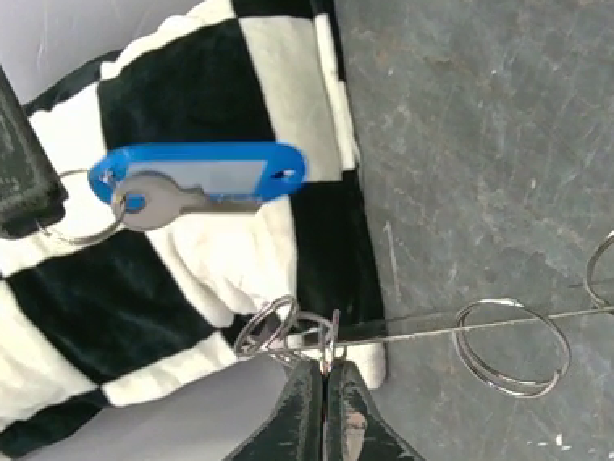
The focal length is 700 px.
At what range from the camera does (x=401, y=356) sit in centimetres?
59.4

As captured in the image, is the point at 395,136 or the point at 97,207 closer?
the point at 395,136

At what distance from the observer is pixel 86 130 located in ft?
2.132

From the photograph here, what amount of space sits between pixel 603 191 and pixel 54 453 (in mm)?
660

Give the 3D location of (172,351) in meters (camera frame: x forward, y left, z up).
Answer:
(0.685, 0.132, -0.119)

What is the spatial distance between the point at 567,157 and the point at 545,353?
12.1cm

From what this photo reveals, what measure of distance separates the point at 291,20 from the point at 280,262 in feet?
0.737

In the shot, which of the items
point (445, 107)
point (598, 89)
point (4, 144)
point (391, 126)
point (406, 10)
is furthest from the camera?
point (391, 126)

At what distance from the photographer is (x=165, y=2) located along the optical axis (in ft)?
2.661

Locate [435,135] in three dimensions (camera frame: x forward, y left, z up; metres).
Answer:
(0.519, -0.095, 0.070)

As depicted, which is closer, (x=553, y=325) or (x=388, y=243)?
(x=553, y=325)

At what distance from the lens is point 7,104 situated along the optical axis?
5.90 inches

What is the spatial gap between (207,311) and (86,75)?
26.4 centimetres

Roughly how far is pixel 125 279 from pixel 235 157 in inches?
20.23

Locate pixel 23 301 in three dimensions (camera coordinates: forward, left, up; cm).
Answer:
(64.1, 25.7, -6.5)

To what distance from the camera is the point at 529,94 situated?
423 mm

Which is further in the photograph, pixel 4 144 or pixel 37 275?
pixel 37 275

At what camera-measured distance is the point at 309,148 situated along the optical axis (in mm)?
607

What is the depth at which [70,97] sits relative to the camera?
2.253ft

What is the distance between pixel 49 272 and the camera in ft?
2.093

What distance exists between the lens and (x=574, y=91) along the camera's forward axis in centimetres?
38.9

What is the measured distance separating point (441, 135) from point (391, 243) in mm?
118

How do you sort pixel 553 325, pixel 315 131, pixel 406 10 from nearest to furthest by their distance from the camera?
pixel 553 325 → pixel 406 10 → pixel 315 131
